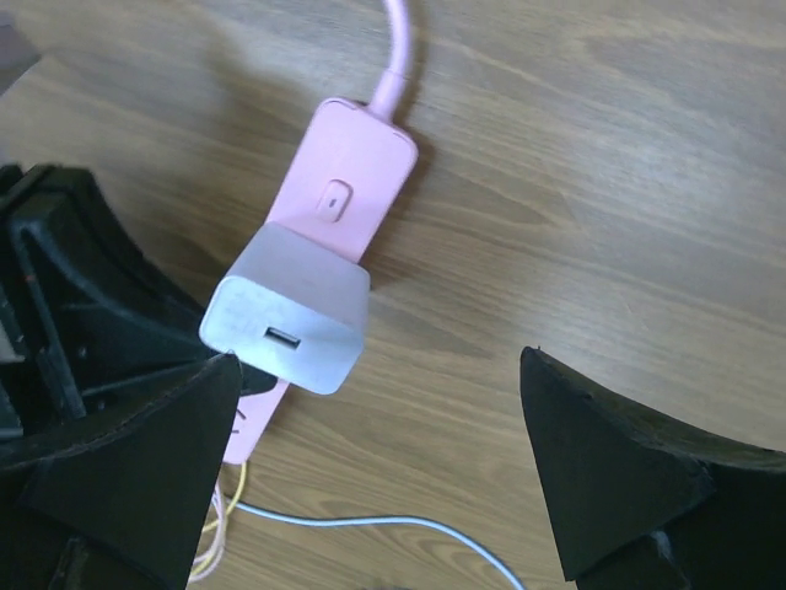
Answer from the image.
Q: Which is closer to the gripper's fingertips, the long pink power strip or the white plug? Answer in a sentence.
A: I'd say the white plug.
